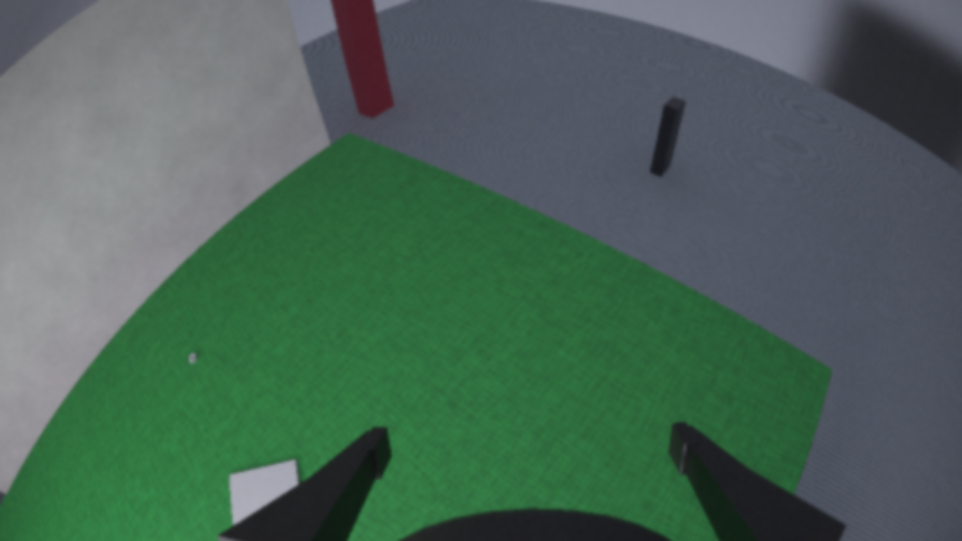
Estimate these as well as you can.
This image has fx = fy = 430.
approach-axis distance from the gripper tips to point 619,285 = 29.9 centimeters
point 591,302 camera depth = 42.8 centimeters
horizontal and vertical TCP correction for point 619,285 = right by 9.6 centimeters and up by 0.4 centimeters
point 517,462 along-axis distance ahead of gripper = 16.4 centimeters
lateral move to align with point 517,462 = left by 1.0 centimeters
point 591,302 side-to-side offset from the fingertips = right by 6.3 centimeters
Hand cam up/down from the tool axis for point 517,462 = down
